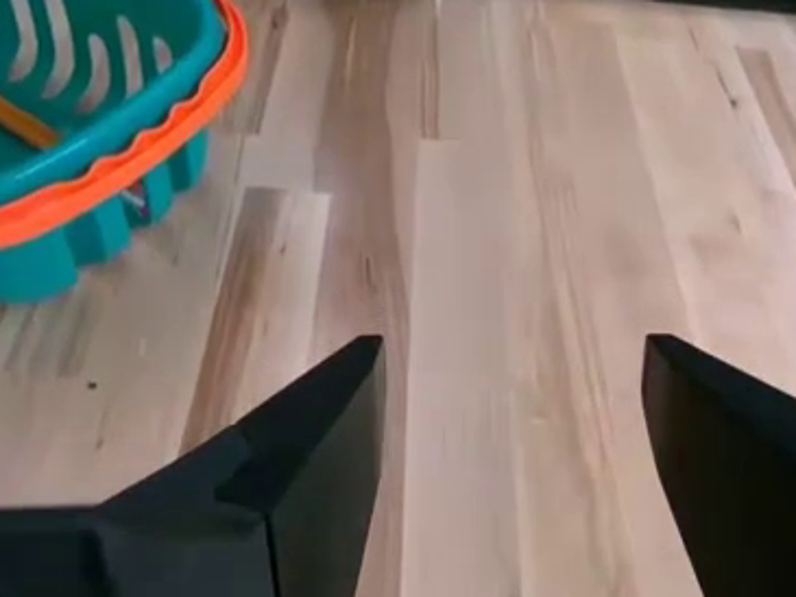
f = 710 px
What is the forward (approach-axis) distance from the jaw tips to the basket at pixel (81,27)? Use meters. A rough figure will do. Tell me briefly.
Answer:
0.28 m along the approach axis.
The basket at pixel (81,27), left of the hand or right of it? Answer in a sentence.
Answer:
That's left.
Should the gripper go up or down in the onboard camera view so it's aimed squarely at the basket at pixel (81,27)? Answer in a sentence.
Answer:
I'd say up.
